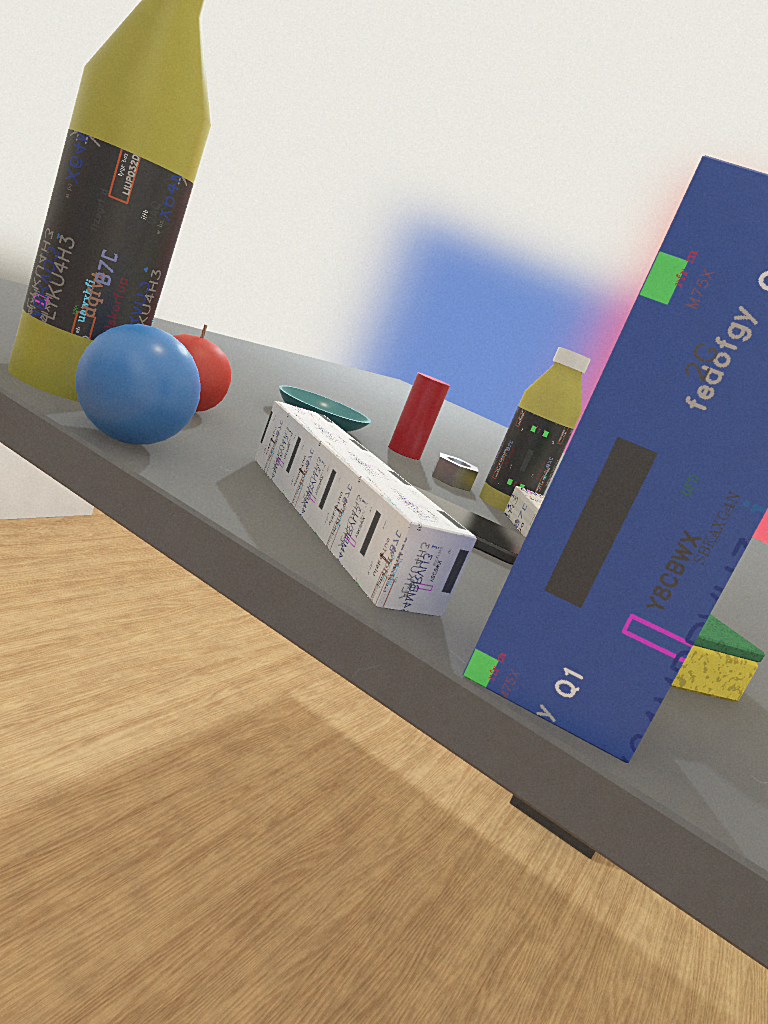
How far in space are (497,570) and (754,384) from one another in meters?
0.237

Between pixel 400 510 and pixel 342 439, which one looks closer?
pixel 400 510

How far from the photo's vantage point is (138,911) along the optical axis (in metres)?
1.247

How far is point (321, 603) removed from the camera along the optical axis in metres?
0.322

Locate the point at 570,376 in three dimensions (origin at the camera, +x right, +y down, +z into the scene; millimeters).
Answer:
(162, -118, 635)

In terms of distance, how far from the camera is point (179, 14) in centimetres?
41.9

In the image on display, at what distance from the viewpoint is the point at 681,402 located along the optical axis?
0.255 m

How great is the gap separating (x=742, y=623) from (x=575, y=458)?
408mm

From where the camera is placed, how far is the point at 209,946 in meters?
1.236

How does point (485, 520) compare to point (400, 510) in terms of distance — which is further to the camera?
point (485, 520)

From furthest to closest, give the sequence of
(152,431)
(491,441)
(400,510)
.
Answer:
(491,441)
(152,431)
(400,510)

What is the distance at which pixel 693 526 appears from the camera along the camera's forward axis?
0.850 feet

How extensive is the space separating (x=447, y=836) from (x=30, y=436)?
1609 millimetres

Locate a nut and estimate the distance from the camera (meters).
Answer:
(455, 472), 0.669 meters

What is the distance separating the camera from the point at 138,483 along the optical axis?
37.3cm

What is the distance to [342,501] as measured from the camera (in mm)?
374

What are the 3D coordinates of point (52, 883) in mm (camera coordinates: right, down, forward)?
(-560, 627, 1235)

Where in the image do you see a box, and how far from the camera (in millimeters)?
(648, 484), 262 millimeters

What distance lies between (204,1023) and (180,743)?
0.665 meters
